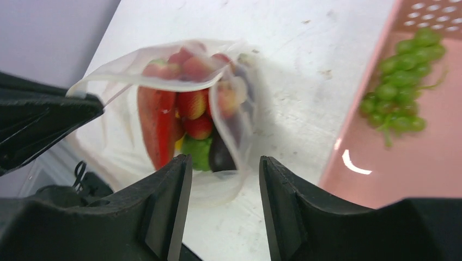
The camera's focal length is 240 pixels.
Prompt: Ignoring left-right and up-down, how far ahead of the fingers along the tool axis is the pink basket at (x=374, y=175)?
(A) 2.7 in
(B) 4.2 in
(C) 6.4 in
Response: (A) 2.7 in

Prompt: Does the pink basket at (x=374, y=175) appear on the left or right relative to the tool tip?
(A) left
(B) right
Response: (B) right

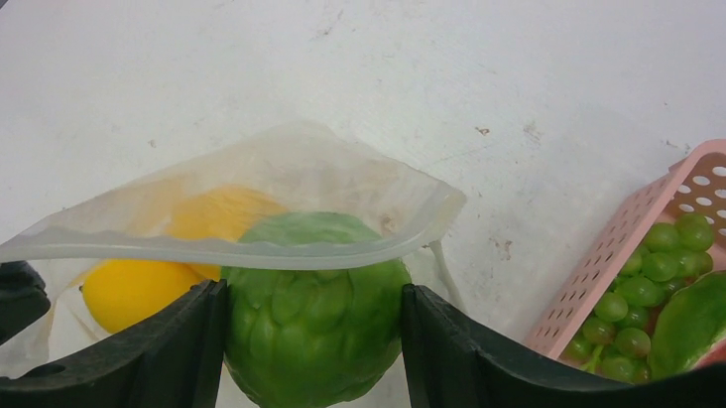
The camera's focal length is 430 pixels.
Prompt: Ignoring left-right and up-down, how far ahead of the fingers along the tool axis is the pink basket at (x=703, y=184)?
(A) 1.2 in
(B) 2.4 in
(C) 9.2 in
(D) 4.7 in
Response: (D) 4.7 in

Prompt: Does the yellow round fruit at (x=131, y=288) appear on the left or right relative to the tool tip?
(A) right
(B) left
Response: (B) left

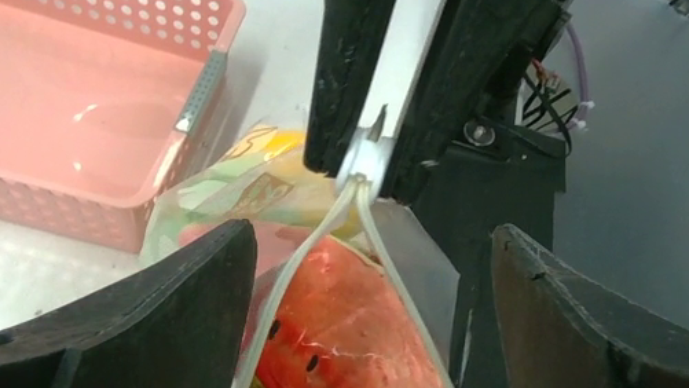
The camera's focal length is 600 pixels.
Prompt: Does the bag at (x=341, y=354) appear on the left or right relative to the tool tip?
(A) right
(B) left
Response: (B) left

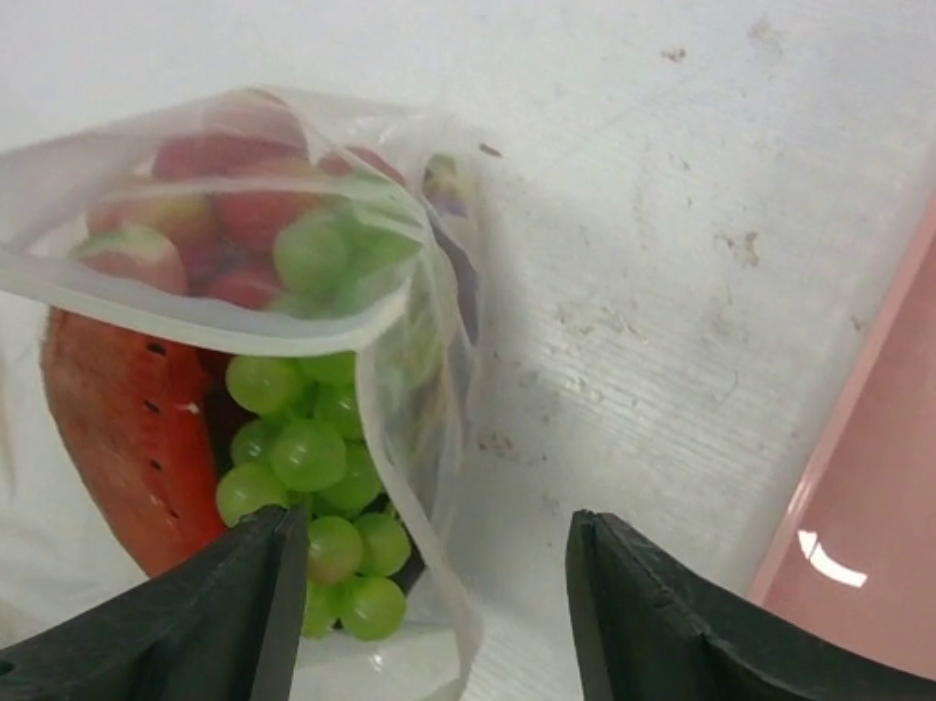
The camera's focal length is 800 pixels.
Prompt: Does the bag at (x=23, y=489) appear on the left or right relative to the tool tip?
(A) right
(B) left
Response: (B) left

